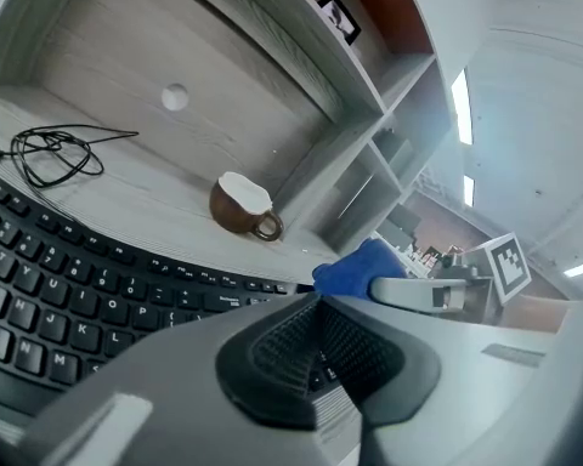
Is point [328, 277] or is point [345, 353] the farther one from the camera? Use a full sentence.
Checking point [328, 277] against point [345, 353], the farther from the camera turns out to be point [328, 277].

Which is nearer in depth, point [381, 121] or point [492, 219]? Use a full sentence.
The nearer to the camera, of point [381, 121] and point [492, 219], is point [381, 121].

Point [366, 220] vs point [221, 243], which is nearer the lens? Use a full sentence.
Comparing point [366, 220] with point [221, 243], the nearer to the camera is point [221, 243].

